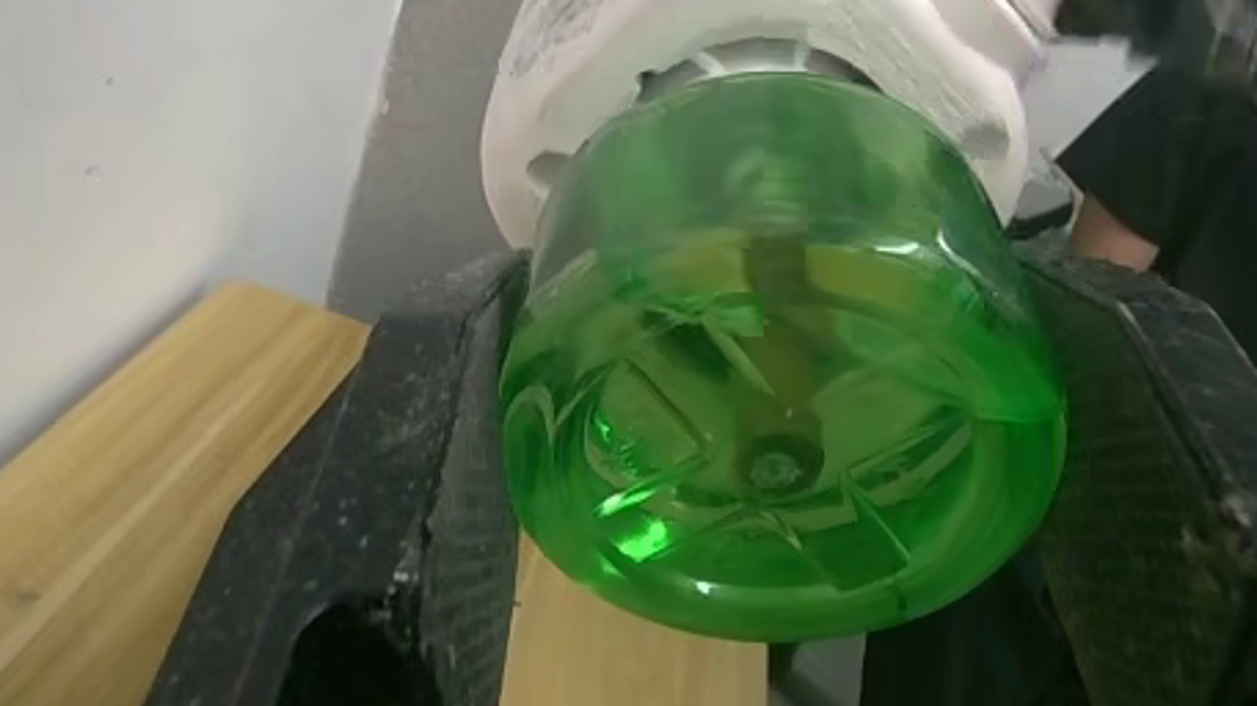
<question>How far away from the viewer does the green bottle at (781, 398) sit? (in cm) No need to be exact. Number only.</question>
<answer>8</answer>
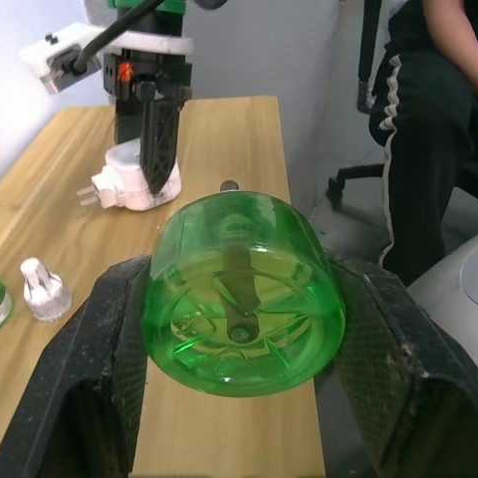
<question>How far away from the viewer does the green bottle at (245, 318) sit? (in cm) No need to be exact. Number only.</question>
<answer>8</answer>
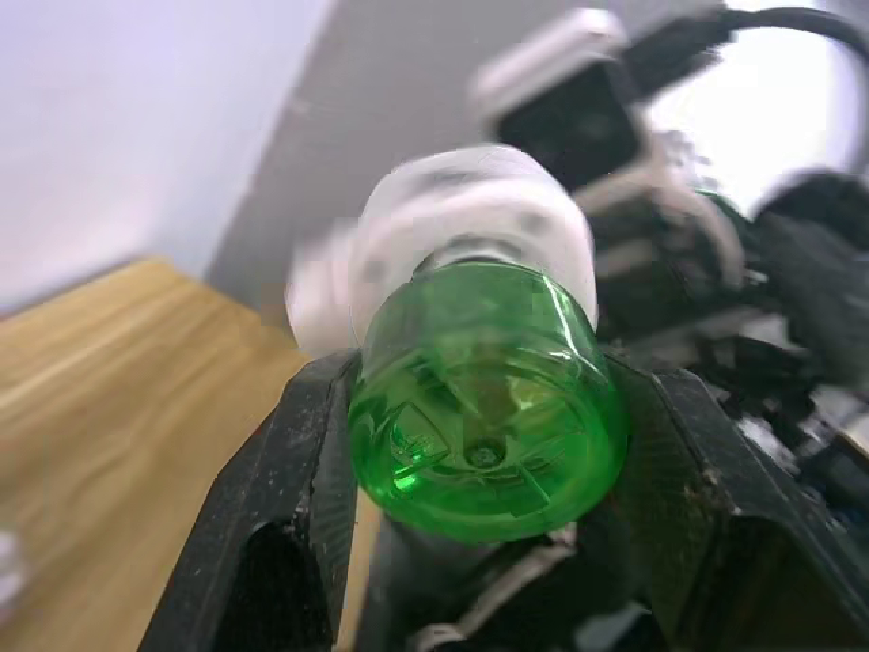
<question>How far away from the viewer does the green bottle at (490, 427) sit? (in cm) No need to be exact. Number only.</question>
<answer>8</answer>
